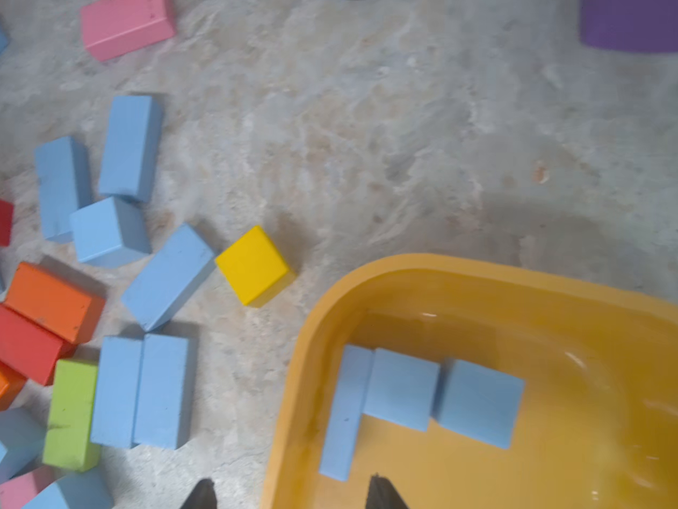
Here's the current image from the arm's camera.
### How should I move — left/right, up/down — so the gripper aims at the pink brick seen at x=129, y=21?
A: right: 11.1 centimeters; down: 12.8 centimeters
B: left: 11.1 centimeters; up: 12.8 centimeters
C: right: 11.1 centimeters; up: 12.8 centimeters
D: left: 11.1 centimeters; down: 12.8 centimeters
B

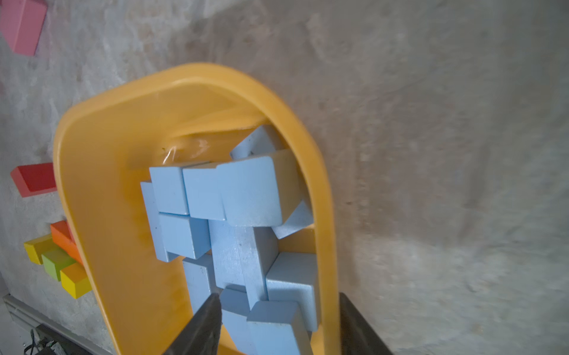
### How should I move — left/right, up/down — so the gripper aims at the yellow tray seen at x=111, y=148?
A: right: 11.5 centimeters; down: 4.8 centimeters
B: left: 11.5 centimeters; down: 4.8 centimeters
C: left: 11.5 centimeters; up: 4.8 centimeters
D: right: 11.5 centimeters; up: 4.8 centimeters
C

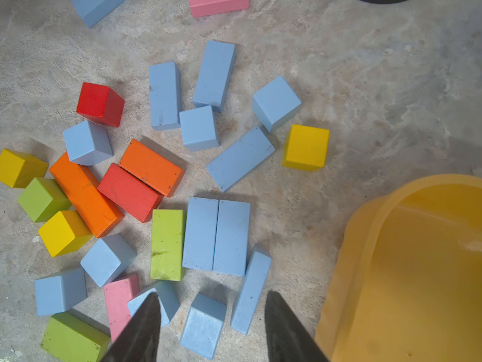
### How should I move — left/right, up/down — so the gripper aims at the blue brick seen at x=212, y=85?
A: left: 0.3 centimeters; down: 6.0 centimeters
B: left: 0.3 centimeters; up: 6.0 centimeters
B

